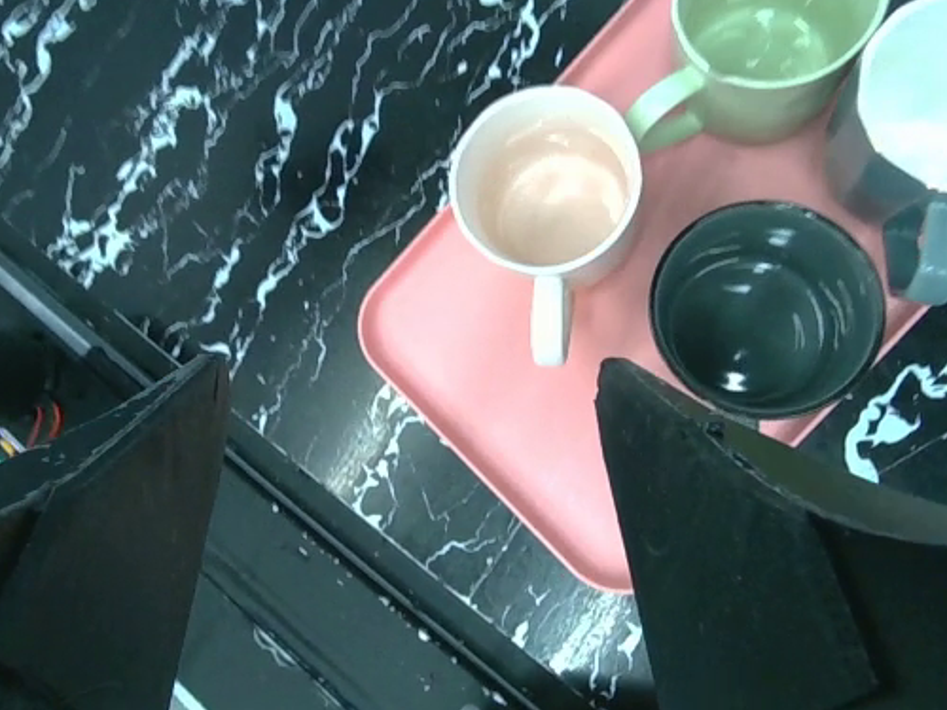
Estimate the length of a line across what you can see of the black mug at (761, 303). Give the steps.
Physical size: about 8.8 cm
Endpoints: (687, 229), (845, 387)
Size in the image = sqrt((845 - 687)^2 + (387 - 229)^2) = 223 px
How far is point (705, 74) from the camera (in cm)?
32.7
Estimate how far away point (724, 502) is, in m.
0.087
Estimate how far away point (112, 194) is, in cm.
52.3
